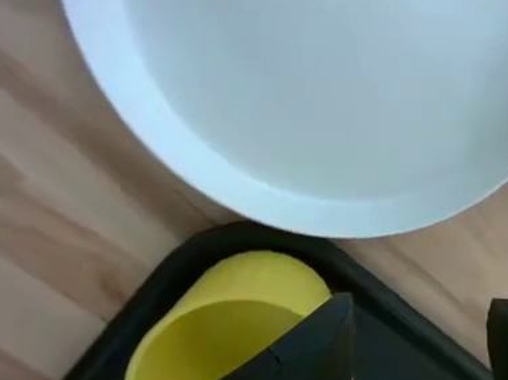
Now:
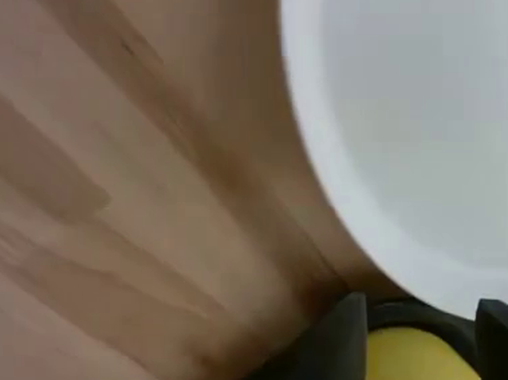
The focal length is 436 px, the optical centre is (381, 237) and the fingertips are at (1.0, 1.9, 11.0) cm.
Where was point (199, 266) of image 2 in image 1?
[94, 217]
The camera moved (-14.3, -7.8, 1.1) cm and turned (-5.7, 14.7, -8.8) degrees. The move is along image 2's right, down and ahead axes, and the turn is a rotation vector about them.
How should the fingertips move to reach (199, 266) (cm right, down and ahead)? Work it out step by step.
Match in image 1: (94, 217)
Lens distortion: small
Without the rotation = (94, 217) rotated by (5.7, -14.7, 8.8) degrees = (-98, 97)
Shift in x = -98 - 199 = -297 px
Pixels from centre = -98 - 381 = -479 px
Depth = (focal length * move right - pixels from centre * move ahead) / shift = (436 * (-14.3) - (-479) * 1.1) / (-297) = (-6234.8 - (-526.9)) / (-297) = -5707.9 / (-297) = 19.2 cm
Right of the camera = (x - centre x) * depth / focal length = (199 - 381) * 19.2 / 436 = -8.0 cm
Down from the camera = (y - centre y) * depth / focal length = (266 - 237) * 19.2 / 436 = 1.3 cm
Offset = (right, down, depth) - fingertips = (-8.0, 1.3, 19.2) - (1.0, 1.9, 11.0) = (-9.0, -0.6, 8.2) cm
Between the fingers? no
